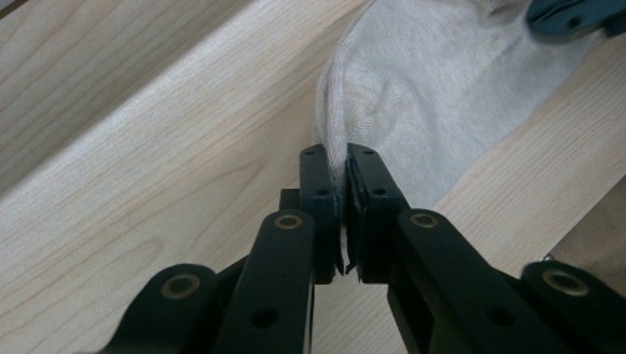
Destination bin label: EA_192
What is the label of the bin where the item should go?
The item should go to the bin labelled EA_192.
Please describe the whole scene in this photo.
A black gripper reaches in from the bottom of the view and pinches the edge of a light grey cloth. The cloth lies on a pale surface with a wood grain pattern. Part of another dark, gripper-like object shows at the top right.
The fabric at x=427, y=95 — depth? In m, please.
Approx. 0.133 m.
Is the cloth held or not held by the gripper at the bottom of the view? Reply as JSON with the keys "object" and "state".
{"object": "cloth", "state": "held"}
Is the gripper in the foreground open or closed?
Nearly closed, pinching cloth
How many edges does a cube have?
A cube has 12 edges.
